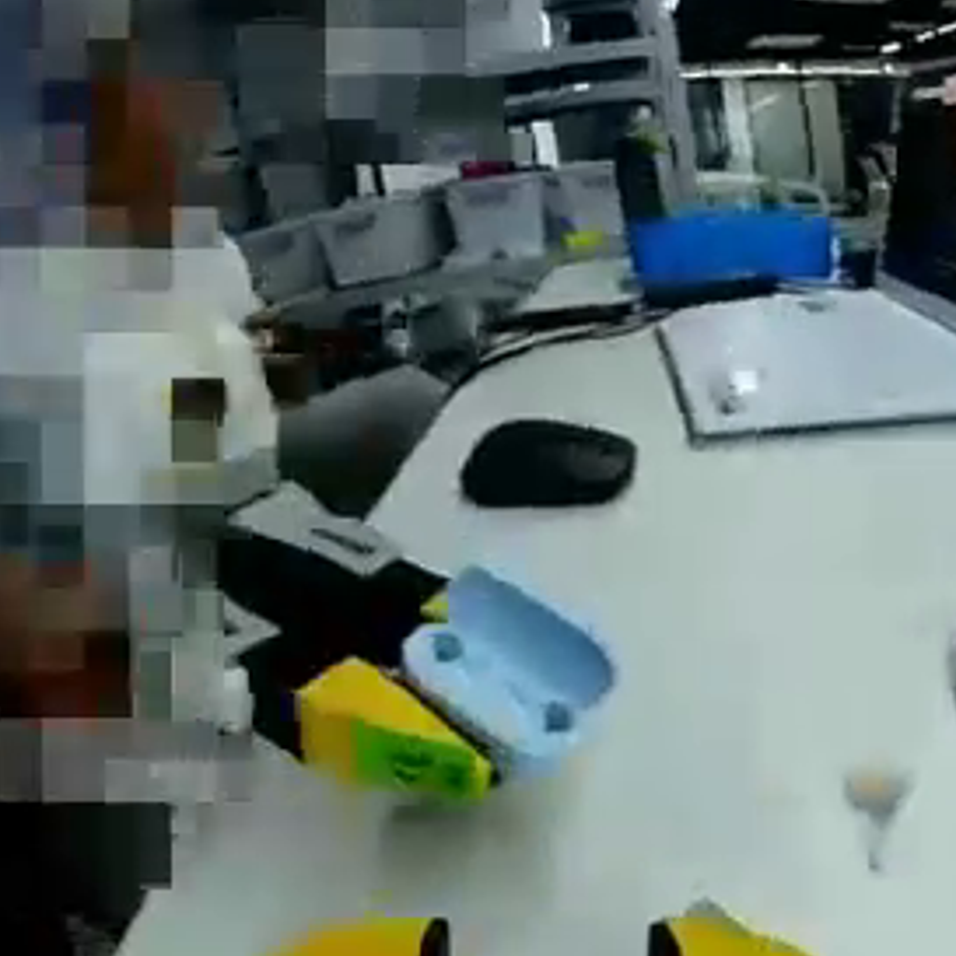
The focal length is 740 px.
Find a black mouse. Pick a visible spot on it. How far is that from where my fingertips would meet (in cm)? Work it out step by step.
Where the fingertips would meet: pixel (622, 872), depth ≈ 12.8 cm
Black mouse: pixel (530, 463), depth ≈ 38.5 cm
Forward = object depth - fingertip depth = 38.5 - 12.8 = 25.7 cm
Right of the fingertips ≈ -2.7 cm
Down from the fingertips ≈ -11.2 cm
Total distance = √(forward² + right² + down²) = √(25.7² + (-2.7)² + (-11.2)²) = 28.2 cm
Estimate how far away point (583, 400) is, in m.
0.539
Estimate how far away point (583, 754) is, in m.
0.233
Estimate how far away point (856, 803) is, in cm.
19.4
